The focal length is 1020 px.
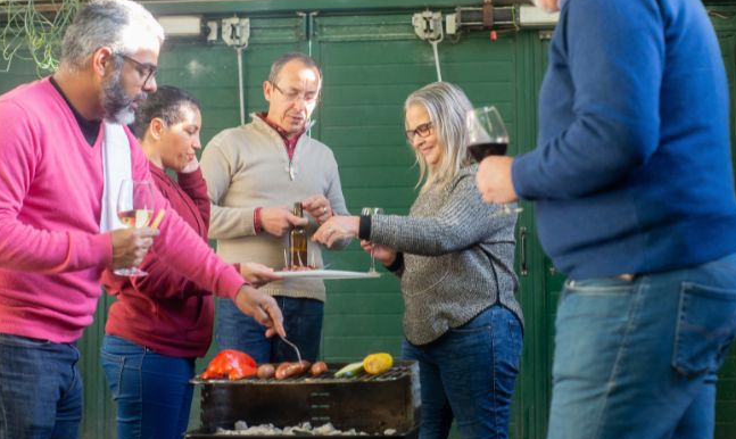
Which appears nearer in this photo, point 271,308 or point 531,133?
point 271,308

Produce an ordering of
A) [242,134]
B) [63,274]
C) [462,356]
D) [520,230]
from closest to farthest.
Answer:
[63,274], [462,356], [242,134], [520,230]

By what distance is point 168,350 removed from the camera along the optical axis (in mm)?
2907

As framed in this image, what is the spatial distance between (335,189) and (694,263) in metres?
2.31

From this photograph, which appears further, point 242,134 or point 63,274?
point 242,134

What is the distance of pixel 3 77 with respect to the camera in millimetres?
5436

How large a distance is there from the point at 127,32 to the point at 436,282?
4.03ft

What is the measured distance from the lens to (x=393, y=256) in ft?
11.2

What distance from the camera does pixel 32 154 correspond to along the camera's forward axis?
7.38 ft

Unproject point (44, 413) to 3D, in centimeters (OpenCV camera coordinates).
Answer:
(-73, 44, 229)

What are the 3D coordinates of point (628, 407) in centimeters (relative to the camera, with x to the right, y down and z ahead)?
(43, 31, 168)

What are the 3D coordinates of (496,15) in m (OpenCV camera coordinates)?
(0.65, -1.03, 5.18)

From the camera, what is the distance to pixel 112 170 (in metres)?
2.55

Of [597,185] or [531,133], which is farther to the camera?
[531,133]

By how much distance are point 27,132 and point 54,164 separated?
105 mm

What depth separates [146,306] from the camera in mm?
2921

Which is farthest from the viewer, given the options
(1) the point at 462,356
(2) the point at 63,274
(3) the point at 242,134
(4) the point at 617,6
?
(3) the point at 242,134

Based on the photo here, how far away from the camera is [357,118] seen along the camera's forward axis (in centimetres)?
532

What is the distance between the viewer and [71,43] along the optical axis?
2.50 meters

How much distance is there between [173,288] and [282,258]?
742mm

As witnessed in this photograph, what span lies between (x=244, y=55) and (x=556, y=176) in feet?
12.5

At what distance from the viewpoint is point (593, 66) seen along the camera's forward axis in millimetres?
1683

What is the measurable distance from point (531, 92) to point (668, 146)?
3.59 meters
